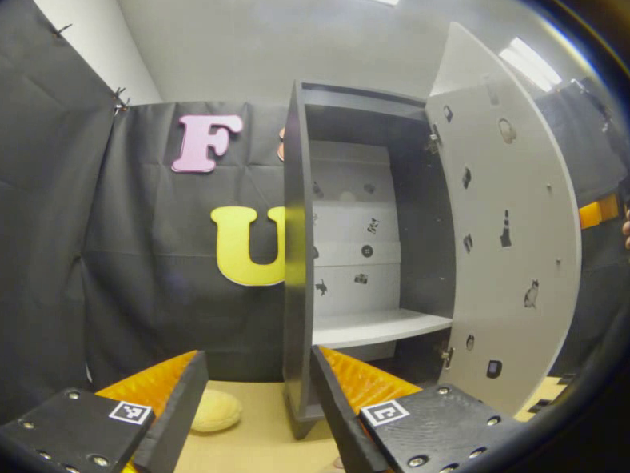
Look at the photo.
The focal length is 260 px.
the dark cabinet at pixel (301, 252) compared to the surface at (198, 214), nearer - the dark cabinet at pixel (301, 252)
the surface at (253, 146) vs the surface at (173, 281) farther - the surface at (253, 146)
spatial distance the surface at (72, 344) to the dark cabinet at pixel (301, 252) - 851 millimetres
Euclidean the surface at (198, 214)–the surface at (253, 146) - 418 millimetres
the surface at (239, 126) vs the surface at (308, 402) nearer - the surface at (308, 402)
